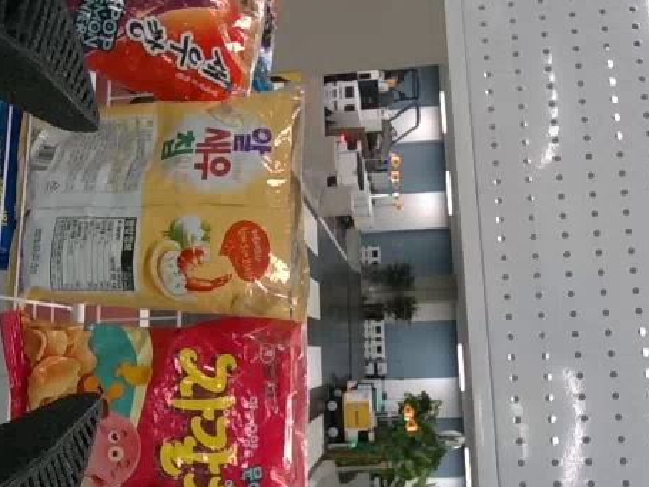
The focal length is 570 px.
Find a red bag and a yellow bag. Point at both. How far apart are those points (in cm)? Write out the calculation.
Red bag: at (177, 427), depth ≈ 40.3 cm
Yellow bag: at (161, 206), depth ≈ 42.1 cm
Difference across the image ≈ 16.1 cm
Depth difference = 42.1 - 40.3 = 1.8 cm
Straight-line distance = √(difference across the image² + depth difference²) = √(16.1² + 1.8²) = 16.2 cm
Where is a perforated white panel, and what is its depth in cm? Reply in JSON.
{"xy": [585, 264], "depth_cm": 44.6}
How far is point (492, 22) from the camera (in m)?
0.48
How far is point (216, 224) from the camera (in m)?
0.42
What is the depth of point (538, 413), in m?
0.43
